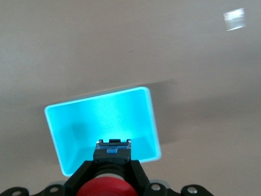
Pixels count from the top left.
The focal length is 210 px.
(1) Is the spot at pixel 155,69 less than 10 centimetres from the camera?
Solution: No.
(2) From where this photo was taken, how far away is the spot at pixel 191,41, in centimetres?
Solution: About 33.5 centimetres.
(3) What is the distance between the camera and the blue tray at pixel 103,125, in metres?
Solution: About 0.353 metres.
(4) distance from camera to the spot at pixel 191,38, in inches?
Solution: About 13.1 inches.
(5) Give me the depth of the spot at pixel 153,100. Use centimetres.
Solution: About 35.1 centimetres.
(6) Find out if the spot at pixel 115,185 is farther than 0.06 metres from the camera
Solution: Yes.
